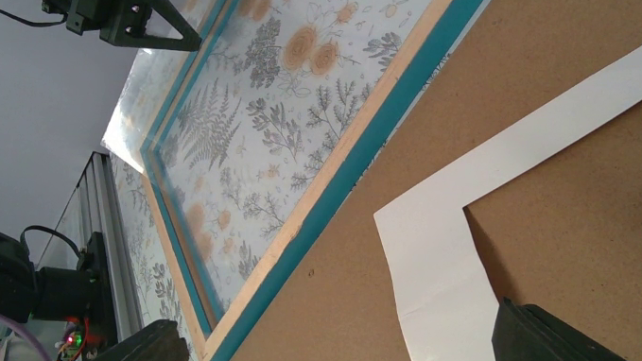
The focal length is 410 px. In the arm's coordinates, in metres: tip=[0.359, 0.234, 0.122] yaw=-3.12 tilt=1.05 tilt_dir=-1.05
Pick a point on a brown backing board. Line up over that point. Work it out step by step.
Brown backing board: pixel (603, 231)
Spot straight below the gripper: (503, 357)
Gap right in the image ≈ 0.046 m
Gap up in the image ≈ 0.045 m
Image right, in the arm's axes = (cos(yaw), sin(yaw)) = (cos(-3.12), sin(-3.12)) = (-1.000, -0.022)
Image up, in the arm's axes = (-sin(yaw), cos(yaw)) = (0.022, -1.000)
Move = gap right × image right + gap up × image up = 0.046 × (-1.000, -0.022) + 0.045 × (0.022, -1.000) = (-0.045, -0.046) m
Goal = tip + move = (0.359, 0.234) + (-0.045, -0.046) = (0.314, 0.188) m
Length of the move = √((-0.045)² + (-0.046)²) = 0.064 m
Lined up before moving (within 0.02 m)? 0.064 ≥ 0.02, so no
